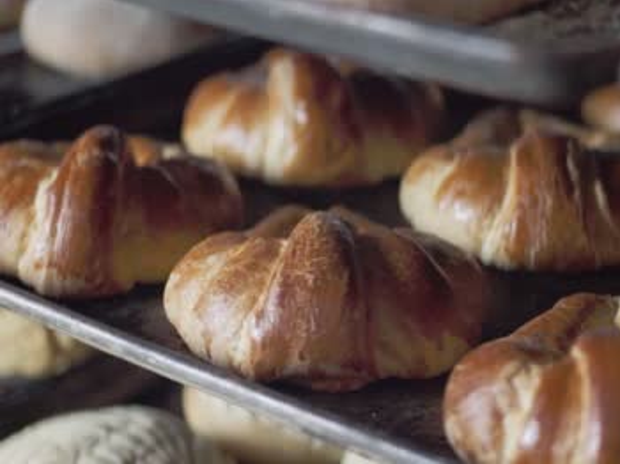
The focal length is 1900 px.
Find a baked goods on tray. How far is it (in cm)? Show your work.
Location: (328, 300)
Edge pixels: (165, 296), (484, 307)
Size in pixels = sqrt((484 - 165)^2 + (307 - 296)^2) = 319 px
True size ≈ 12.5 cm
Depth = focal length * true size / size in pixels = 1900 * 12.5 / 319 = 74.5 cm
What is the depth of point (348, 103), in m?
0.93
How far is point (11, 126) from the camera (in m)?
0.98
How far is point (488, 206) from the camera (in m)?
0.84
